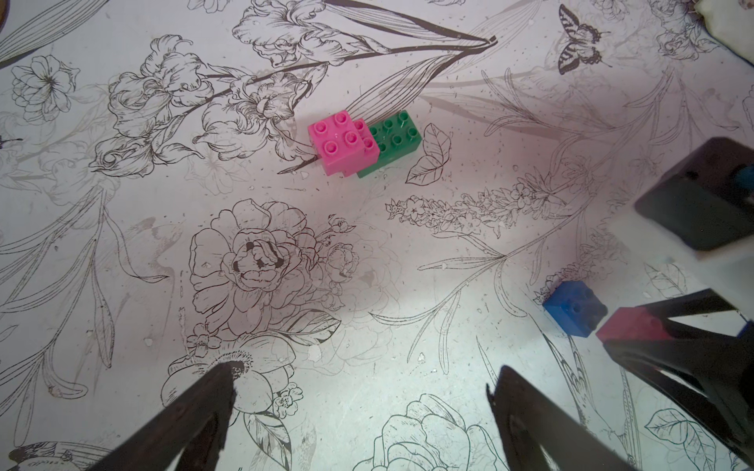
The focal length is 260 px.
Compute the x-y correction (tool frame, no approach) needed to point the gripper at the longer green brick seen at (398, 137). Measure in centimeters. 2.9 cm to the right and 5.2 cm up, then it's aligned.
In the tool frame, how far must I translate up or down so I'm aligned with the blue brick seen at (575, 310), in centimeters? In the gripper frame, the vertical correction needed to align with the blue brick seen at (575, 310) is 6.5 cm down.
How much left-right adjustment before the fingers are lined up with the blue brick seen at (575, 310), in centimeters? My estimate is 17.3 cm to the right.
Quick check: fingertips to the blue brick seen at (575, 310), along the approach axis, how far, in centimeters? Looks like 10.4 cm.
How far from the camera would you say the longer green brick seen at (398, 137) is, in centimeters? Around 23.3 cm.
